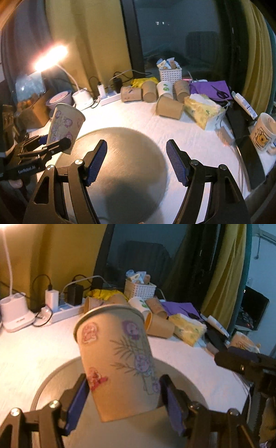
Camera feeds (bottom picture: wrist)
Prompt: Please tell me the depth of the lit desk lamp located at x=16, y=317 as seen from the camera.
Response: Around 29.4cm.

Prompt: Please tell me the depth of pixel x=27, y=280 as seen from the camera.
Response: Around 29.4cm.

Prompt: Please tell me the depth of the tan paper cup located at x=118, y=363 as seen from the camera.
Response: Around 9.6cm.

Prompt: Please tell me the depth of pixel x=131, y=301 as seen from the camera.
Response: Around 49.2cm.

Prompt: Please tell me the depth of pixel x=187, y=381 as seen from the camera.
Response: Around 29.9cm.

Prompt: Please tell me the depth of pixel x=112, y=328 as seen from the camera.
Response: Around 10.6cm.

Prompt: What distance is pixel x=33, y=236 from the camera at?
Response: 22.4cm, roughly.

